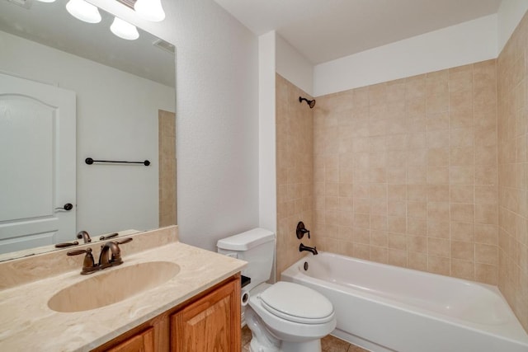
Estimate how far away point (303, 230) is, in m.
2.244
